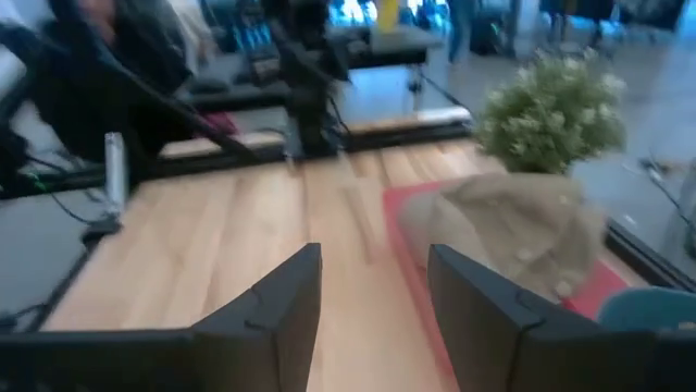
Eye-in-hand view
- whether point [485, 106] is farther from the viewer than point [591, 19]
- No.
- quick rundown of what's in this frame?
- A blurry view over a light wooden tabletop with two dark gripper fingers in the foreground. On the right there's a crumpled tan fabric item on a red mat, a leafy plant with pale flowers behind it, and part of a teal rounded object at the edge. Dark equipment and cables fill the background.
- Checking: how far is the point at pixel [511, 235] from my camera right now? I need it in cm. Roughly is fine.
- 37 centimetres.
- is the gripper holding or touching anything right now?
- No, the fingers are open with nothing between them.
- Tell me which of point [448, 155] and point [449, 233] is more distant from the lens.
- Point [448, 155].
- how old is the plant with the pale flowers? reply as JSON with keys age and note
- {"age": null, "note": "can't tell the plant's age from a photo"}
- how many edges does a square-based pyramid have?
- Eight edges
